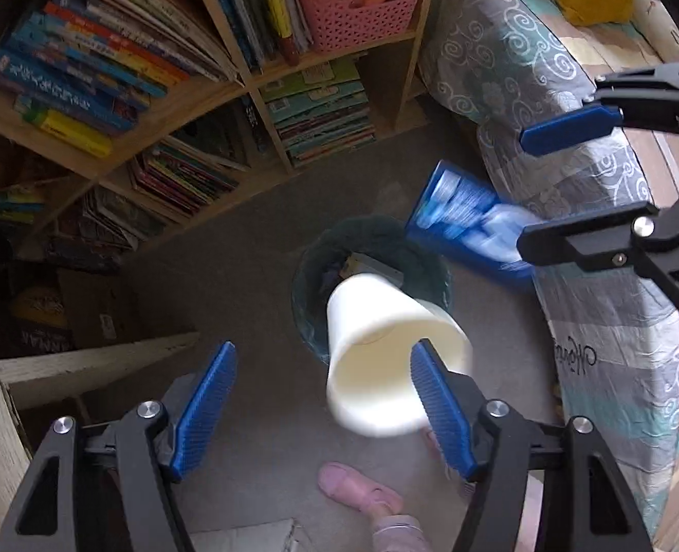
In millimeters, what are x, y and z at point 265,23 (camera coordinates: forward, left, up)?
(315, 94, 337)

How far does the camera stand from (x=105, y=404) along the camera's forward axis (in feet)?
2.328

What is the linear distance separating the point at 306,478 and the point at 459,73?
39.06 inches

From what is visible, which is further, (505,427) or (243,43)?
(243,43)

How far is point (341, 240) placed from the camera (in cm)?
53.5

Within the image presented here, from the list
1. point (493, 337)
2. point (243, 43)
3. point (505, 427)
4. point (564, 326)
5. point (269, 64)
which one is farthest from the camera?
point (493, 337)

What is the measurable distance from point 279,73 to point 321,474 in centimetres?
85.3

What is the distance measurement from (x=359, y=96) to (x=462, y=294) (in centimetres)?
51.5

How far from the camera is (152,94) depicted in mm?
387

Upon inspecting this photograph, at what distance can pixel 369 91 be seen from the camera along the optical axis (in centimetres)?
73.9

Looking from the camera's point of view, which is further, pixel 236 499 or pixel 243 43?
pixel 236 499

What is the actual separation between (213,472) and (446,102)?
1.085 m

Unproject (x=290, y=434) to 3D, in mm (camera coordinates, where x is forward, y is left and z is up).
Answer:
(713, 118, -397)

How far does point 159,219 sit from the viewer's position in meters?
0.682

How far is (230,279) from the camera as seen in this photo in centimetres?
75.4

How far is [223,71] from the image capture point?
13.22 inches

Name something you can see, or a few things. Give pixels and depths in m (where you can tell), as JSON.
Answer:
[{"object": "pink basket", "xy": [363, 6], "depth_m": 0.302}, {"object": "wooden bookshelf", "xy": [219, 99], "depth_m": 0.392}, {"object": "white paper cup", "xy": [388, 356]}, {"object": "dark bin", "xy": [373, 248], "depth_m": 0.608}, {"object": "patterned cover", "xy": [579, 207]}, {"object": "low wooden shelf", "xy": [65, 361], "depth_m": 0.286}]

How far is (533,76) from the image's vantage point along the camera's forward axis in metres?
0.338
